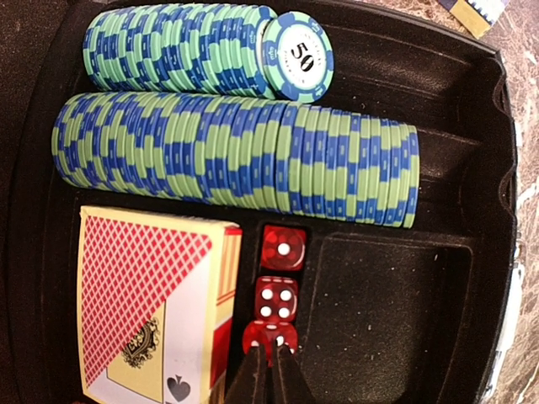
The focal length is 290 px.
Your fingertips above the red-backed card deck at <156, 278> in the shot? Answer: no
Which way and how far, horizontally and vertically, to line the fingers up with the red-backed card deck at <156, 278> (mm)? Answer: 39 to the left, 26 up
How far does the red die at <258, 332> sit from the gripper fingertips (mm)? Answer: 11
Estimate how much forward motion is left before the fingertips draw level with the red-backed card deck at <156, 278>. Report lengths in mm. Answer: 11
